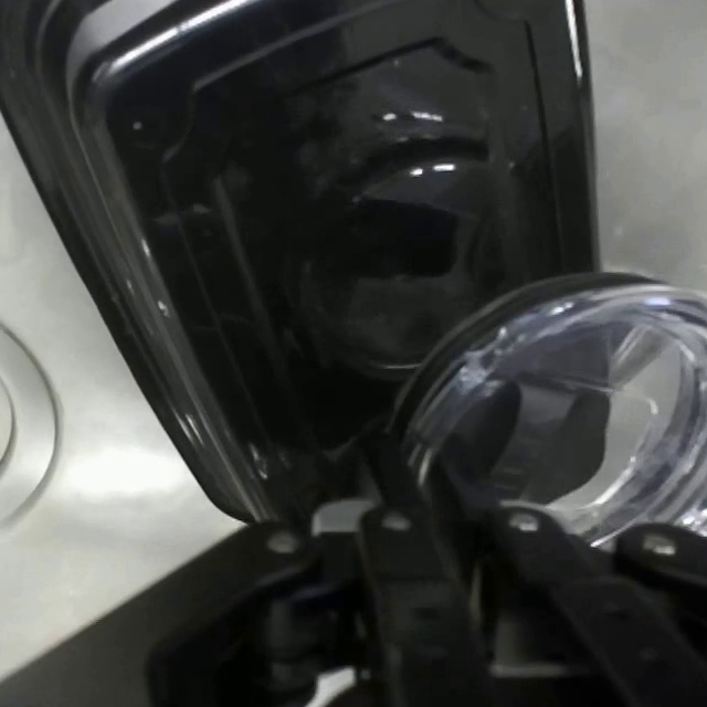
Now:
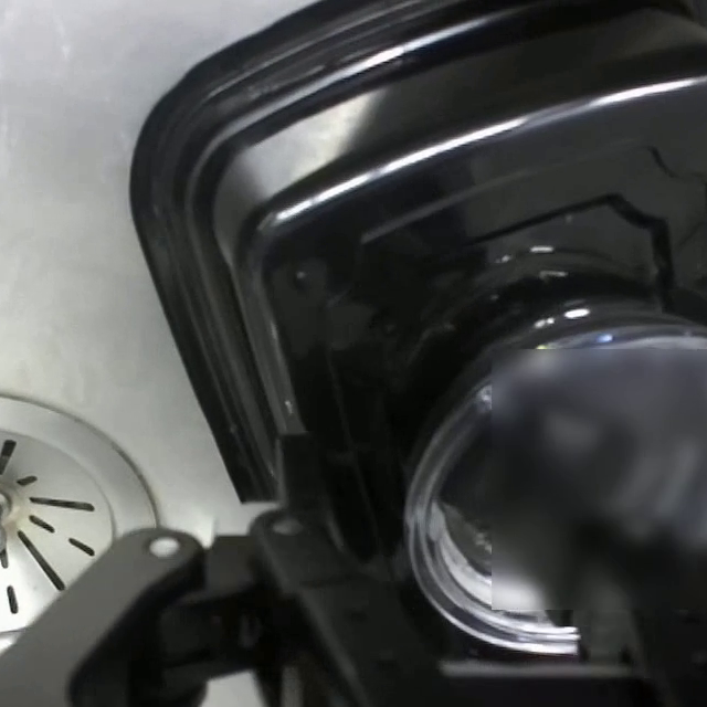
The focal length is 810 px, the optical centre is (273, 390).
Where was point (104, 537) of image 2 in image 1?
[4, 418]
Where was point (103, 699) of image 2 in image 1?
on the gripper
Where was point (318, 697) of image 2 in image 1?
on the gripper
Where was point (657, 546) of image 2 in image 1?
on the gripper
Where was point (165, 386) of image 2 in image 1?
[42, 261]
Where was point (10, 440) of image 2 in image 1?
out of view
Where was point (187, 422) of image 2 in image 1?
[69, 297]
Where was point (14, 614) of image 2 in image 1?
out of view
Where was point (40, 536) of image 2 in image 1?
out of view
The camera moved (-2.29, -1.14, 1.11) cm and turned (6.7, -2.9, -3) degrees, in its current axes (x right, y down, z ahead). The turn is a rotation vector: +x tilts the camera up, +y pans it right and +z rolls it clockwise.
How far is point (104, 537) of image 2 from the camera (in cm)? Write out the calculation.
Match in image 1: (4, 418)
Lens distortion: small
Without the rotation = (4, 418) rotated by (-6.7, 2.9, 3) degrees = (43, 499)
Parallax in x = 43 − 104 = -61 px
Pixels from centre = 43 − 273 = -230 px
Depth = (focal length × move right − pixels from centre × move ahead) / parallax = (810 × (-2.29) − (-230) × 1.11) / (-61) = (-1854.9 − (-255.3)) / (-61) = -1599.6 / (-61) = 26.2 cm
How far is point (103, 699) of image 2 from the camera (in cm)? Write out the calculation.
Match in image 1: it moves with the camera, so can't triangulate
Depth by eye ≈ 9.2 cm
